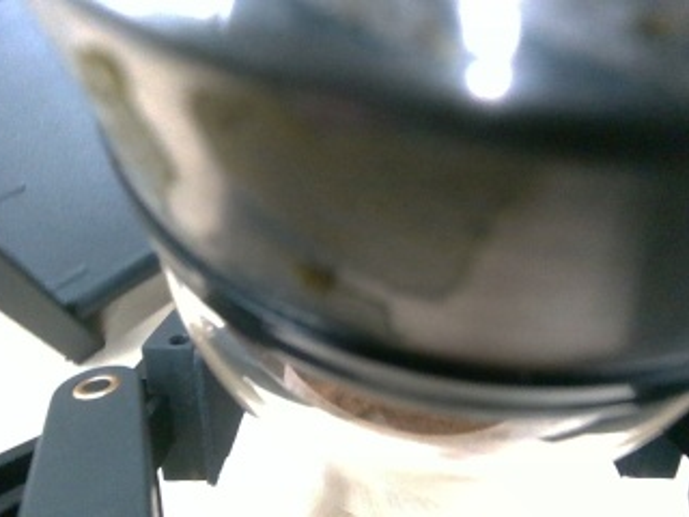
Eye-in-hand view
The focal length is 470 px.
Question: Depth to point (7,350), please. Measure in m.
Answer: about 0.169 meters

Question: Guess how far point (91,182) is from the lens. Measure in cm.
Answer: about 19.7 centimeters

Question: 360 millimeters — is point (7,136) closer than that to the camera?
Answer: yes

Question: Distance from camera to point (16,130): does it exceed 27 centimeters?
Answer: no

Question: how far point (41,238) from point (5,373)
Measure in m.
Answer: about 0.051 meters

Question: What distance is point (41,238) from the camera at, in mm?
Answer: about 182 millimeters

